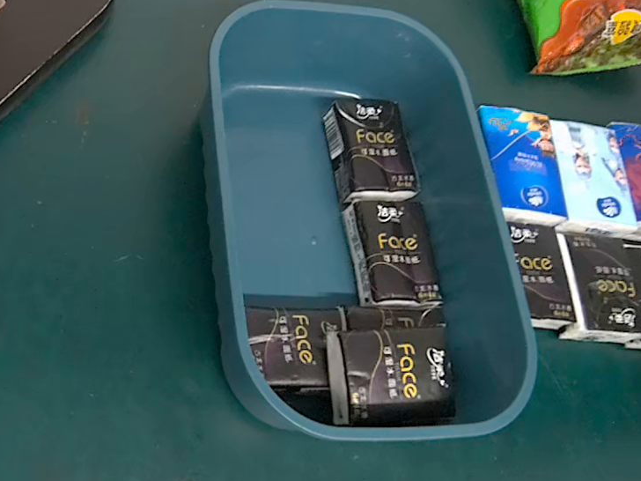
the storage box at <273, 171> farther than point <263, 448> by (cm):
7
which nearer point <47, 319> or point <327, 292>:
point <47, 319>
real distance point <327, 292> to point <68, 171> (cm):
18
further back: point <68, 171> or the pocket tissues at <374, 152>:
pocket tissues at <374, 152>
depth to point <135, 248> (cm):
34
point <383, 331> z distance from camera (cm):
34
3D distance between the pocket tissues at <374, 152> and the storage box at <273, 171> (cm):
6
